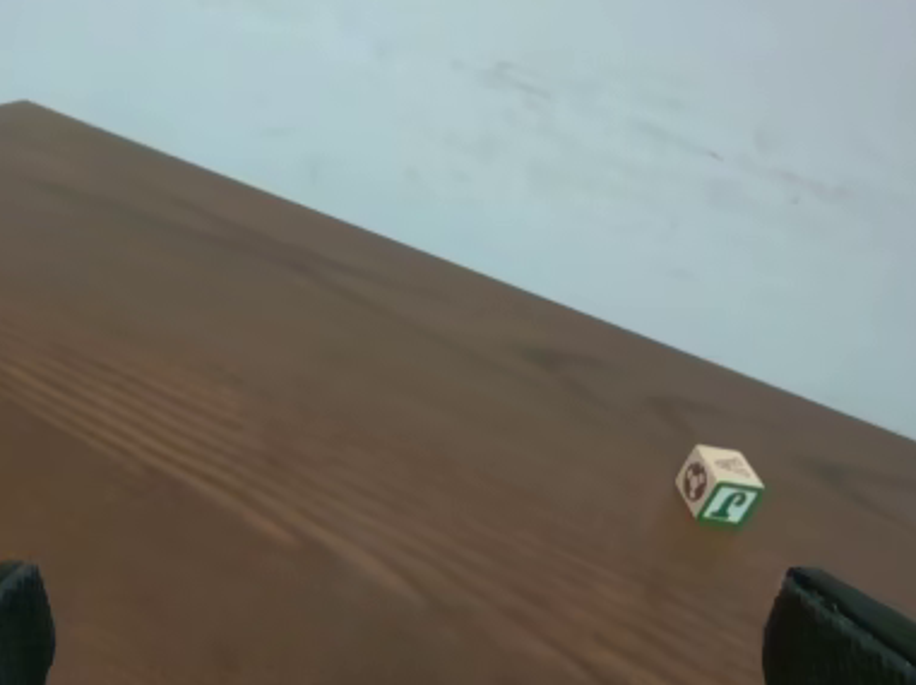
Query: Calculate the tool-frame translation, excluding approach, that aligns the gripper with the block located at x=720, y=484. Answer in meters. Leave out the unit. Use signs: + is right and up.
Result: (+0.168, -0.183)
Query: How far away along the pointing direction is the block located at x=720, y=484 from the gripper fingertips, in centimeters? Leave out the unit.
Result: 26.5
